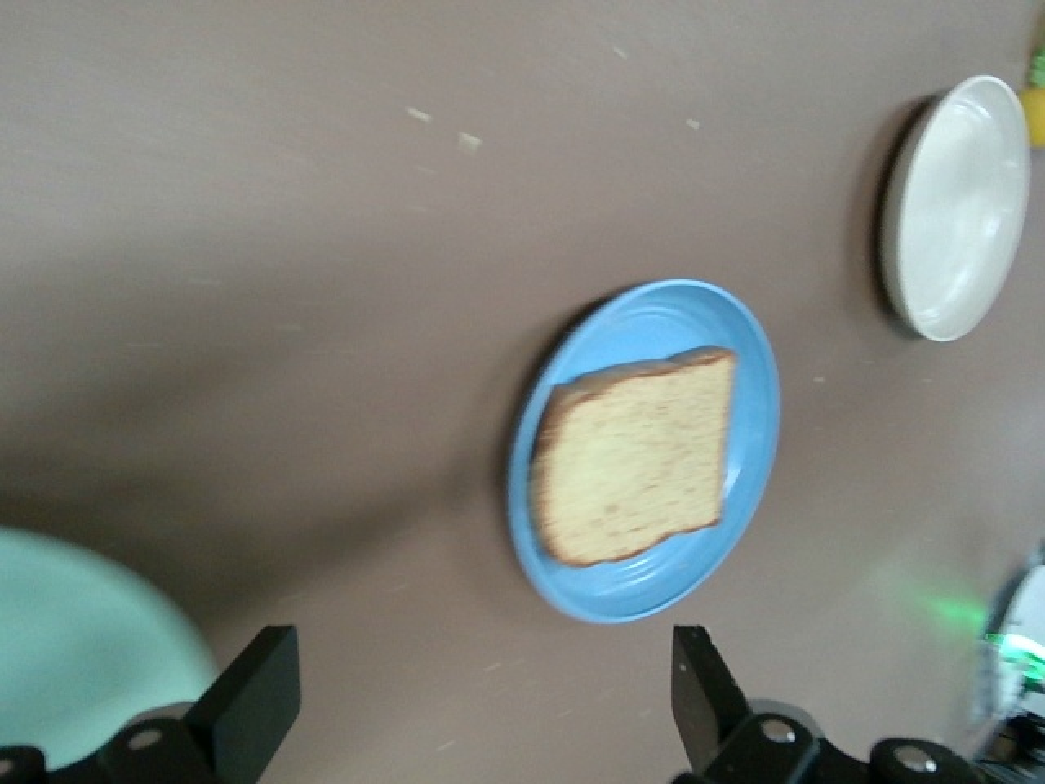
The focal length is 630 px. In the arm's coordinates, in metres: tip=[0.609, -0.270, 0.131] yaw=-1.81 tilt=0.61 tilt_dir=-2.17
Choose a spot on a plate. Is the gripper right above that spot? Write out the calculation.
Plate: at (564, 564)
Going straight down, the gripper lands at: (335, 474)
Offset right in the image ≈ 0.105 m
Offset up in the image ≈ -0.068 m
Image right, in the arm's axes = (cos(yaw), sin(yaw)) = (cos(-1.81), sin(-1.81)) = (-0.237, -0.972)
Image up, in the arm's axes = (-sin(yaw), cos(yaw)) = (0.972, -0.237)
Move = offset right × image right + offset up × image up = 0.105 × (-0.237, -0.972) + (-0.068) × (0.972, -0.237) = (-0.091, -0.086) m
New position = tip + move = (0.609, -0.270) + (-0.091, -0.086) = (0.518, -0.356) m
Length of the move = √((-0.091)² + (-0.086)²) = 0.125 m
Lined up (within 0.02 m)? 0.125 ≥ 0.02, so no
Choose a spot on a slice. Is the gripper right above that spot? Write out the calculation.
Slice: at (637, 458)
Going straight down, the gripper lands at: (335, 474)
Offset right in the image ≈ 0.152 m
Offset up in the image ≈ -0.020 m (measured in the arm's xy plane; from this camera angle, the point appears above the landing spot)
Image right, in the arm's axes = (cos(yaw), sin(yaw)) = (cos(-1.81), sin(-1.81)) = (-0.237, -0.972)
Image up, in the arm's axes = (-sin(yaw), cos(yaw)) = (0.972, -0.237)
Move = offset right × image right + offset up × image up = 0.152 × (-0.237, -0.972) + (-0.020) × (0.972, -0.237) = (-0.055, -0.143) m
New position = tip + move = (0.609, -0.270) + (-0.055, -0.143) = (0.554, -0.413) m
Length of the move = √((-0.055)² + (-0.143)²) = 0.153 m
Lined up (within 0.02 m)? 0.153 ≥ 0.02, so no
